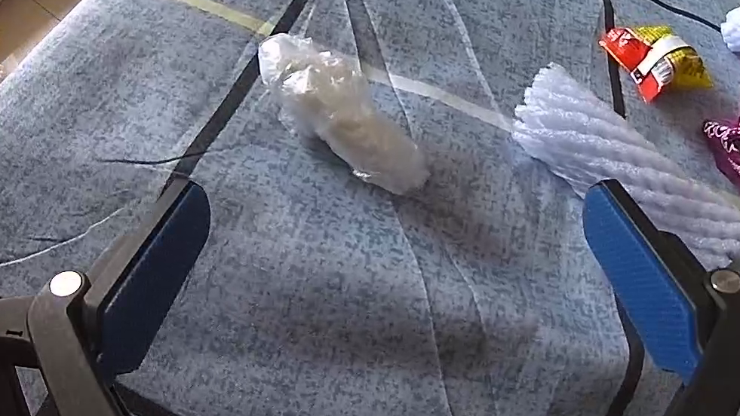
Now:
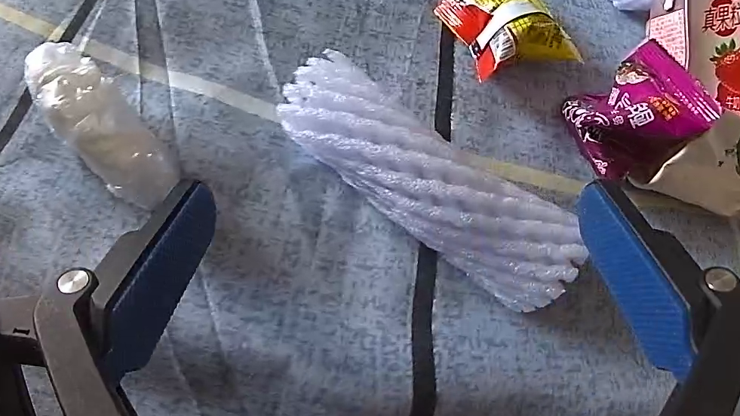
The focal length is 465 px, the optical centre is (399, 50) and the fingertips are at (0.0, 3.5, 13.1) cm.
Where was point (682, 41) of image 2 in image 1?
out of view
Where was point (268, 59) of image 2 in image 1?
[480, 70]
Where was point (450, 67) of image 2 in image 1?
[619, 89]
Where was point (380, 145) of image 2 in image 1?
[608, 140]
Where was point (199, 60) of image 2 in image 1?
[417, 67]
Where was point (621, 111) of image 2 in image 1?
out of view
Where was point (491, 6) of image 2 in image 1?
[650, 39]
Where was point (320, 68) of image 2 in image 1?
[550, 77]
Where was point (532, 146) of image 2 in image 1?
[683, 158]
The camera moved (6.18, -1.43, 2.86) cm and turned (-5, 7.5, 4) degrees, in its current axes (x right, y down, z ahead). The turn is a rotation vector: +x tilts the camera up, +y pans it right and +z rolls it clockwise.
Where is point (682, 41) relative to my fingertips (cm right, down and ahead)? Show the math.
Same point in image 1: out of view, so can't triangulate
Estimated depth ~ 17.8 cm
Right of the camera ~ 12.5 cm
Down from the camera ~ -0.4 cm
Offset = (right, down, depth) - fingertips = (12.5, -0.4, 17.8) - (0.0, 3.5, 13.1) = (12.5, -3.9, 4.7) cm
Would the fingertips close on that exact spot? no
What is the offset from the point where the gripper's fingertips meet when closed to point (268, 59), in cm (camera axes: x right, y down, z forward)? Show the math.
Same point in image 1: (480, 70)
Lens distortion: small
Corrected for the turn = (480, 70) rotated by (5, -7.5, -4) degrees = (418, 26)
Shift in x = 418 - 268 = 150 px
Pixels from centre = 418 - 399 = 19 px
Depth = (focal length * move right - pixels from centre * move ahead) / shift = (465 * 6.18 - 19 * 2.86) / 150 = (2873.7 - 54.34) / 150 = 2819.36 / 150 = 18.8 cm
Right of the camera = (x - centre x) * depth / focal length = (268 - 399) * 18.8 / 465 = -5.3 cm
Down from the camera = (y - centre y) * depth / focal length = (59 - 50) * 18.8 / 465 = 0.4 cm
Offset = (right, down, depth) - fingertips = (-5.3, 0.4, 18.8) - (0.0, 3.5, 13.1) = (-5.3, -3.1, 5.7) cm
Would the fingertips close on that exact spot? no
